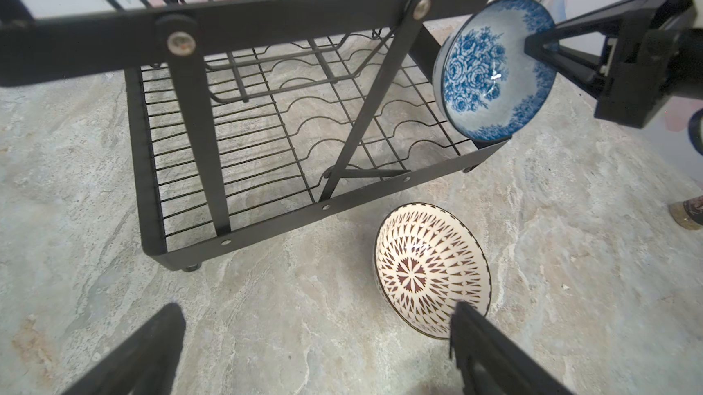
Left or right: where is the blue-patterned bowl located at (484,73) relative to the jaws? Right
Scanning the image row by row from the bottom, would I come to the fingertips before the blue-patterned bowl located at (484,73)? Yes
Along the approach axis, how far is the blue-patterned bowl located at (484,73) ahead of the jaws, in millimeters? 237 millimeters
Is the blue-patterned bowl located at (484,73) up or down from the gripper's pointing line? Up
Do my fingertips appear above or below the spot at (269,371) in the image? Above
